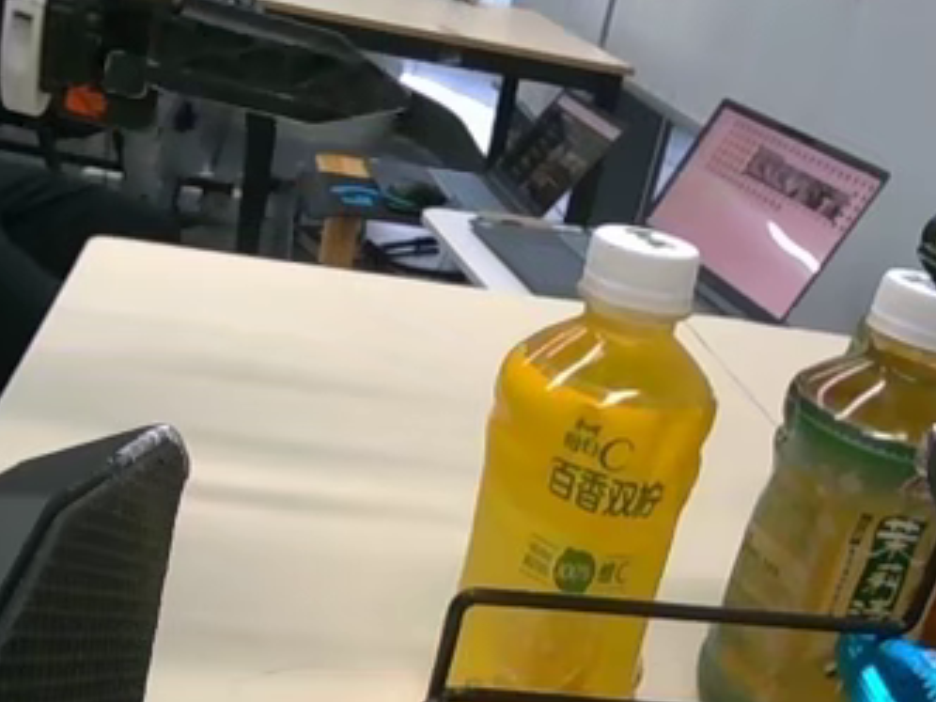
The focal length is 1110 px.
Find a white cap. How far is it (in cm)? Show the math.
Pixel: (638, 269)
Opposite edges: (588, 259), (696, 283)
Apparent size = √((696 − 588)² + (283 − 259)²) = 111 px
True size ≈ 3.0 cm
Depth = focal length × true size ÷ apparent size = 1110 × 3.0 ÷ 111 = 30.0 cm
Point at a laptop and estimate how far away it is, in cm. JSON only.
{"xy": [759, 195], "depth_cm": 132.2}
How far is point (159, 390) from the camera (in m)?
0.512
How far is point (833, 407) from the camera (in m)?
0.328
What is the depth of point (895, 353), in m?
0.326
